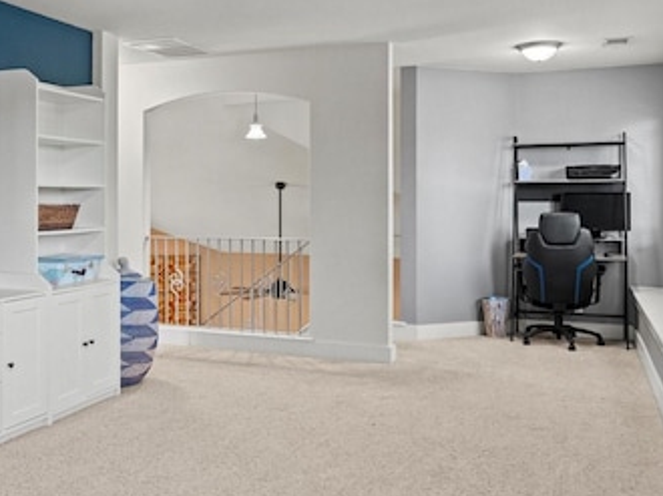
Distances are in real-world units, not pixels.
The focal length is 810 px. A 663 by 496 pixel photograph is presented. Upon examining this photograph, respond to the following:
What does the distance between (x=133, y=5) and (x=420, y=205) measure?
3.56m

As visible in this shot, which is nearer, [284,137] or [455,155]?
[455,155]

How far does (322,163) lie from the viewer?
6.46 metres

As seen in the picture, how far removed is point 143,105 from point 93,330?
2.75 metres

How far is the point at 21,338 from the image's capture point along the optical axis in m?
4.24

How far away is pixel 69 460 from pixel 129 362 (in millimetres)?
1475

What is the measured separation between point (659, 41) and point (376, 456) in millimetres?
4108

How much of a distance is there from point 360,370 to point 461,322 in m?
1.90

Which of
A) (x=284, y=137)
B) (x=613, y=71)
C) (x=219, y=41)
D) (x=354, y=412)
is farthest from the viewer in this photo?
(x=284, y=137)

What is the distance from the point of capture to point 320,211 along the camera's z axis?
21.3 feet

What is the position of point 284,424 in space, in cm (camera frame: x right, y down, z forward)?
(-27, 99, 460)

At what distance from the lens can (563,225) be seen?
6.93 metres

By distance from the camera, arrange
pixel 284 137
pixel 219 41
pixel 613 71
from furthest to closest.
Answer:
pixel 284 137
pixel 613 71
pixel 219 41

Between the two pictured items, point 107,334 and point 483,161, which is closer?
point 107,334

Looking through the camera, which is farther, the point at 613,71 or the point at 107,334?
the point at 613,71

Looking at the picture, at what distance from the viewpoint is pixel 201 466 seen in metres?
3.85

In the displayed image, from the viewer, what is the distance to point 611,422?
4.78 m

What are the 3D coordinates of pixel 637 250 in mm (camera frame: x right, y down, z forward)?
(2667, 8, 7459)

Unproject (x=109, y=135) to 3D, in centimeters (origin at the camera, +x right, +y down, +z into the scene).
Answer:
(-148, -75, 529)

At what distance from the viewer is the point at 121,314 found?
5.32 m

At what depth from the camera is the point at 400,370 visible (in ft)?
20.1

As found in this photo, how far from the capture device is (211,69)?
6765 mm

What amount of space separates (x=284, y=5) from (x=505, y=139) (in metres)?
3.46
